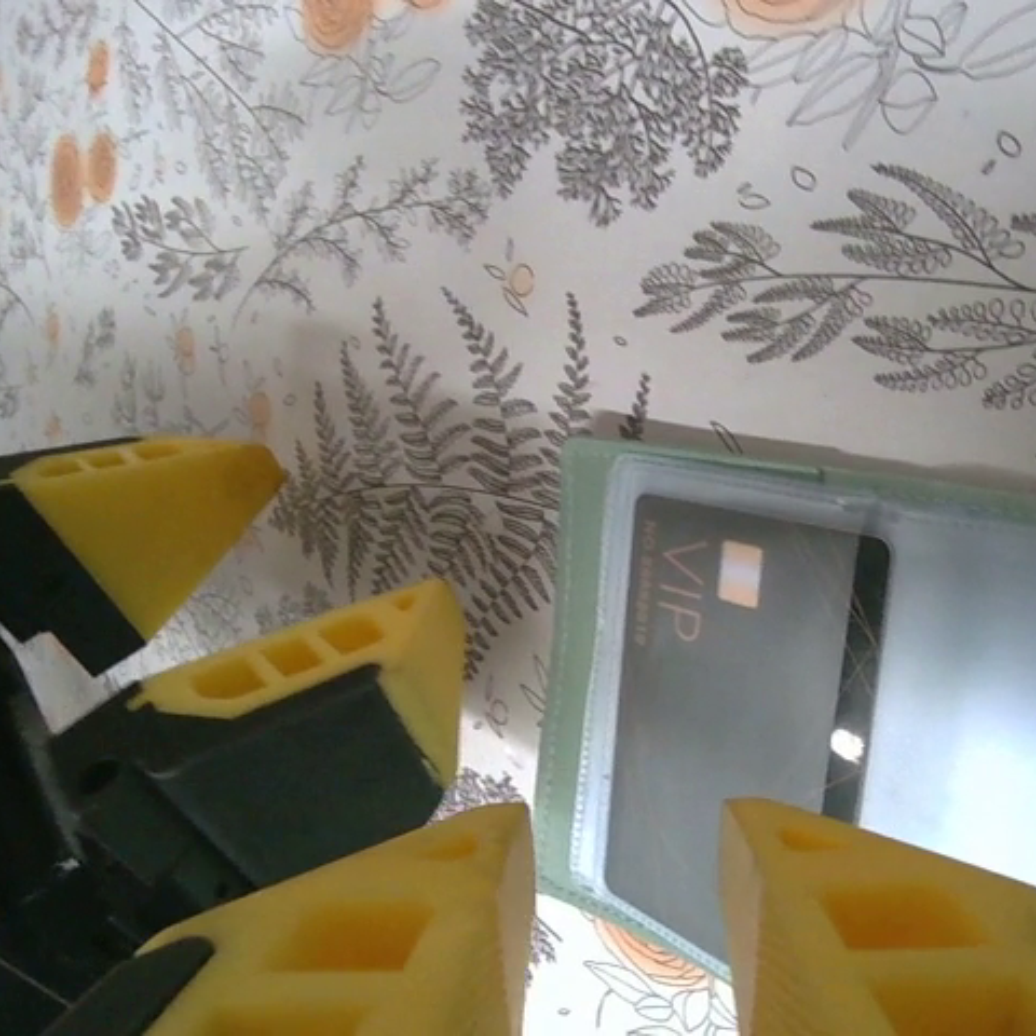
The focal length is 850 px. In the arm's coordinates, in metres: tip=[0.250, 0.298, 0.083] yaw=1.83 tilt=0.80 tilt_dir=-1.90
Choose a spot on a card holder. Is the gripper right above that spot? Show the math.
Card holder: pixel (592, 650)
Where the gripper would land: (883, 709)
Error right in the image ≈ -0.067 m
Error up in the image ≈ 0.003 m
Image right, in the arm's axes = (cos(yaw), sin(yaw)) = (cos(1.83), sin(1.83)) = (-0.256, 0.967)
Image up, in the arm's axes = (-sin(yaw), cos(yaw)) = (-0.967, -0.256)
Move = error right × image right + error up × image up = -0.067 × (-0.256, 0.967) + 0.003 × (-0.967, -0.256) = (0.014, -0.066) m
Target = tip + move = (0.250, 0.298) + (0.014, -0.066) = (0.264, 0.232) m
Length of the move = √(0.014² + (-0.066)²) = 0.067 m
Lined up (within 0.02 m)? 0.067 ≥ 0.02, so no
